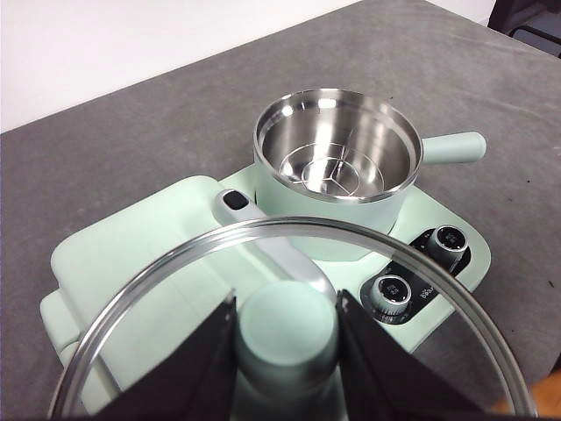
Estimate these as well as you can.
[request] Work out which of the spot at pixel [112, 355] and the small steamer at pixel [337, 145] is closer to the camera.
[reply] spot at pixel [112, 355]
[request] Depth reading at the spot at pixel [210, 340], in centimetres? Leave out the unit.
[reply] 9.2
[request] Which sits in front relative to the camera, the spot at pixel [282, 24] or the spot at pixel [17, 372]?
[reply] spot at pixel [17, 372]
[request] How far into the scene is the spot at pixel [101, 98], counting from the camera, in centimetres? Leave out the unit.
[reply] 62.7
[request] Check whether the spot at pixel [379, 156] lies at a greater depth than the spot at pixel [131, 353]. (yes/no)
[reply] yes
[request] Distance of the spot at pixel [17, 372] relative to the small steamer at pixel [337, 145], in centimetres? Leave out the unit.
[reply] 37.5
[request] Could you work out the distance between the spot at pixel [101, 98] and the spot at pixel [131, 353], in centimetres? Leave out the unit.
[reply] 47.4
